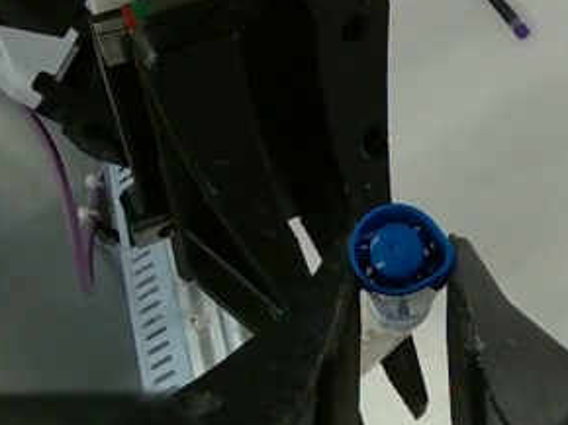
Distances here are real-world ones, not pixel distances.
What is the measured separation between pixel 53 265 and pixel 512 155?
37.2cm

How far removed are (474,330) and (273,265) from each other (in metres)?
0.108

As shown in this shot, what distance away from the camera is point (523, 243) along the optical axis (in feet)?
1.458

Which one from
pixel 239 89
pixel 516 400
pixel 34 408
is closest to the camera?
pixel 34 408

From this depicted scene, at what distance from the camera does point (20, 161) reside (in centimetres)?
71.3

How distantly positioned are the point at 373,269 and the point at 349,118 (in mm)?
81

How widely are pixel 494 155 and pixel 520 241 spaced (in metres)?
0.062

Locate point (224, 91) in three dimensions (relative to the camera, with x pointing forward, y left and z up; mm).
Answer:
(183, 14, 29)

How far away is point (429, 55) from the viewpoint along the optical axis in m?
0.531

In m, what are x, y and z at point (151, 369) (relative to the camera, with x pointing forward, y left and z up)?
(0.549, 0.086, -0.105)

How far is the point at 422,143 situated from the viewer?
50.7 cm

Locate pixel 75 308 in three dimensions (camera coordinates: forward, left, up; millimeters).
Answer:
(612, 152, -70)

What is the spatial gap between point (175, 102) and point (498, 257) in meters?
0.314

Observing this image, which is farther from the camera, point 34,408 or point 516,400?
point 516,400

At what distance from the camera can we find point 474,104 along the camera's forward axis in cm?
49.7

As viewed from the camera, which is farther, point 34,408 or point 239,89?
point 239,89

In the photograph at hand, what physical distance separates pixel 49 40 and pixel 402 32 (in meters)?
0.239

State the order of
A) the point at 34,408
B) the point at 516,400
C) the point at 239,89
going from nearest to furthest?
the point at 34,408, the point at 516,400, the point at 239,89

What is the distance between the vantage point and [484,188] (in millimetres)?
471

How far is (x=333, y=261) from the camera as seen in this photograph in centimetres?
13.4

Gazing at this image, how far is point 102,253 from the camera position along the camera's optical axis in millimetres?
620

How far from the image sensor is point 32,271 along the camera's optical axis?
2.136ft
